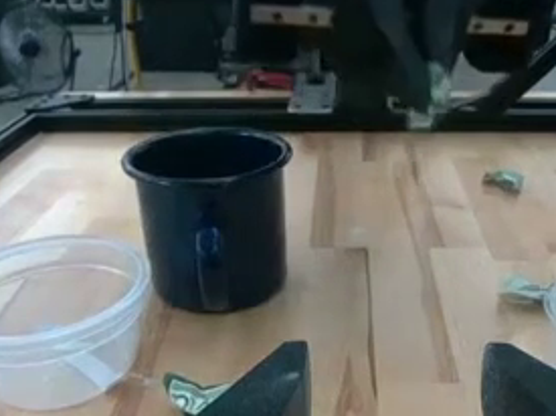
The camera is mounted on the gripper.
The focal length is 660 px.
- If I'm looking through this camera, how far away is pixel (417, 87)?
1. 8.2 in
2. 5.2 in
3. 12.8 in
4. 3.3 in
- 3.
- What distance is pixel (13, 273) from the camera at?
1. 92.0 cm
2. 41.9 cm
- 2.
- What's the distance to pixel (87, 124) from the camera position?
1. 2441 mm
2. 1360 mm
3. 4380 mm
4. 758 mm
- 4.
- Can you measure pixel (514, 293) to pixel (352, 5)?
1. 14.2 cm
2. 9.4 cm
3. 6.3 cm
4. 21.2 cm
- 4.
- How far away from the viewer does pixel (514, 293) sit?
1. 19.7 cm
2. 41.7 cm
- 2.
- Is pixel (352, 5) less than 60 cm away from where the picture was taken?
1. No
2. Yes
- 2.
